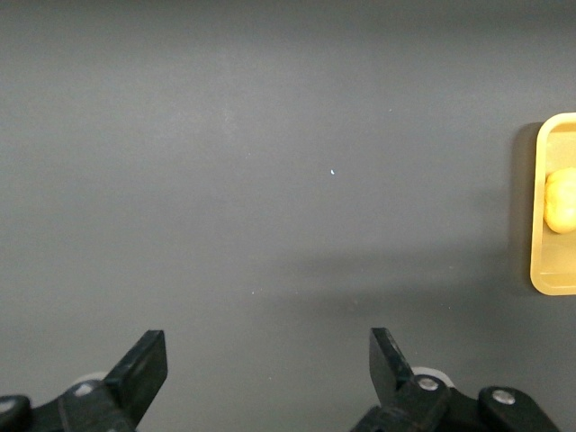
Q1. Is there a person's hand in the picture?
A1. No, none is visible.

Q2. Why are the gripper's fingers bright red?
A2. They're black, not red.

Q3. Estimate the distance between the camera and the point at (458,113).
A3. 50.6 cm

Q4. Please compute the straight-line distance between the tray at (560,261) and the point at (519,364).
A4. 17.7 cm

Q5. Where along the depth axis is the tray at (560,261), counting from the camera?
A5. 53.1 cm

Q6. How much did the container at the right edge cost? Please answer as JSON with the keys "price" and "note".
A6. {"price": null, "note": "The photo can't show what it cost."}

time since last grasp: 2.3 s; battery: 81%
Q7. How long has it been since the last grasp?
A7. It has been 2.3 seconds since the last grasp.

